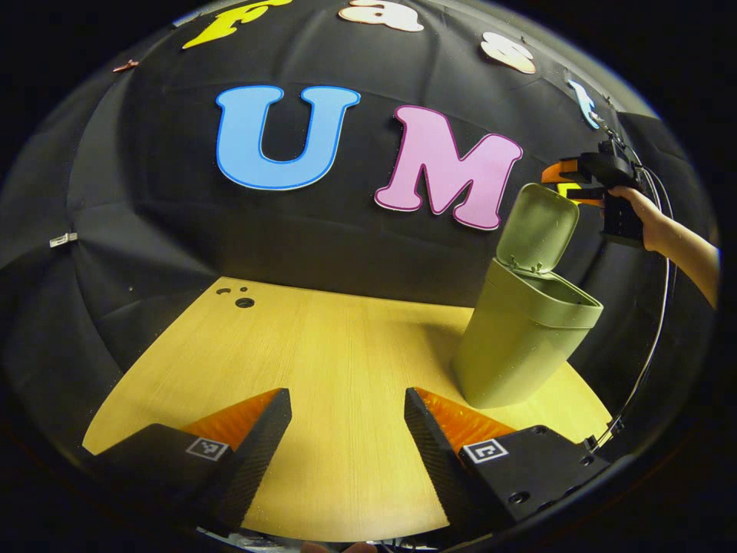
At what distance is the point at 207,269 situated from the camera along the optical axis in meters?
0.634

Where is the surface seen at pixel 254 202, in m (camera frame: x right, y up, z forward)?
(-0.264, 0.201, 0.509)

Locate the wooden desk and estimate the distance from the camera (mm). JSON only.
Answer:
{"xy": [329, 346], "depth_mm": 520}

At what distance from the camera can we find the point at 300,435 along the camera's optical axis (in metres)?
0.289

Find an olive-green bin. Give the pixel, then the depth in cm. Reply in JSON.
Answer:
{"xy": [519, 339], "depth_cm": 32.3}

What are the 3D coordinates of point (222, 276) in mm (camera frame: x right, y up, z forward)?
(-468, 1, 689)

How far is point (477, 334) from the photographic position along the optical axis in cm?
44.0

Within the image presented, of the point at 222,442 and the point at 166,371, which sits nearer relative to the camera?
the point at 222,442

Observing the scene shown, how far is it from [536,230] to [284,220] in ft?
1.858

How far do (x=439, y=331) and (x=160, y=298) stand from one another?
87.2 centimetres

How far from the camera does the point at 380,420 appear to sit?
34.9 cm

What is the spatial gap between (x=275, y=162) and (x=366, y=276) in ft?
1.339

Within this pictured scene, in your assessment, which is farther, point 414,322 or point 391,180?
point 414,322

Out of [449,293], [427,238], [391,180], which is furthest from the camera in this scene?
[449,293]

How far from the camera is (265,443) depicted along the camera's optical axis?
0.085m

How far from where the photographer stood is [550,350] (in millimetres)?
318

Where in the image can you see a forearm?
[685, 250]

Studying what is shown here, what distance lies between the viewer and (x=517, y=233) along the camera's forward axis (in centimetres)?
41.0

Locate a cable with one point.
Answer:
(656, 346)

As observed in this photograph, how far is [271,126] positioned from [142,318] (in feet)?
2.359

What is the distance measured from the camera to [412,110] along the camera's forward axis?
42.9 cm
